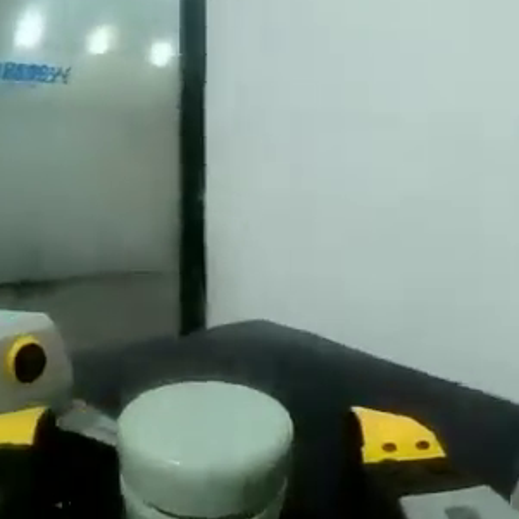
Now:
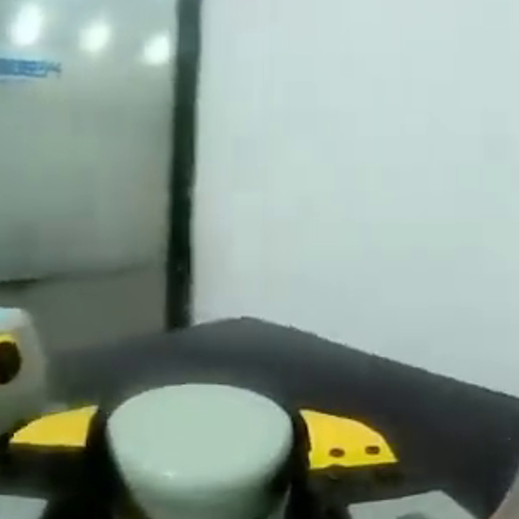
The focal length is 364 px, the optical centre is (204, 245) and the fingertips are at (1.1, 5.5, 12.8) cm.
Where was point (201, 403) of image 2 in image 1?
[208, 400]
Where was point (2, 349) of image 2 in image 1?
[28, 350]
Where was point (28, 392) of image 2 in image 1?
[52, 389]
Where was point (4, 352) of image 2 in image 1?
[29, 353]
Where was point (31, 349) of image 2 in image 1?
[55, 350]
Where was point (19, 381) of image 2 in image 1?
[44, 380]
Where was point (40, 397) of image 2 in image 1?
[63, 394]
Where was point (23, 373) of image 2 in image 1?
[47, 372]
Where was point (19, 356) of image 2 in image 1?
[44, 356]
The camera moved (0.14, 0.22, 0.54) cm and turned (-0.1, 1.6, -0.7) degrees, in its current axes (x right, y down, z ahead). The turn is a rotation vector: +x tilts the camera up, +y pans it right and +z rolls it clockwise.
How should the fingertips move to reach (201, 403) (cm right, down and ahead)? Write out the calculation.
Same point in image 1: (208, 400)
Lens distortion: too large to triangulate
Estimated depth ≈ 10.6 cm
Right of the camera ≈ -0.1 cm
Down from the camera ≈ 4.9 cm
From the fingertips = (right, down, depth) - fingertips = (-0.1, 4.9, 10.6) - (1.1, 5.5, 12.8) = (-1.2, -0.6, -2.2) cm
If I closed now, would that point be between the fingertips? yes
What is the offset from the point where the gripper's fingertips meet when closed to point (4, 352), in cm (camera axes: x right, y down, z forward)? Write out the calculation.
Same point in image 1: (29, 353)
Lens distortion: large, but it mostly cancels out here
Without the rotation = (29, 353) rotated by (0.1, -1.6, 0.7) degrees = (15, 352)
Parallax in x = 15 - 4 = 11 px
Pixels from centre = 15 - 204 = -189 px
Depth = (focal length * move right - pixels from centre * move ahead) / parallax = (364 * 0.14 - (-189) * 0.54) / 11 = (50.96 - (-102.06)) / 11 = 153.02 / 11 = 13.9 cm
Right of the camera ≈ -8.9 cm
Down from the camera ≈ 4.8 cm
From the fingertips = (right, down, depth) - fingertips = (-8.9, 4.8, 13.9) - (1.1, 5.5, 12.8) = (-10.0, -0.7, 1.1) cm
If I closed now, would that point be between the fingertips? no
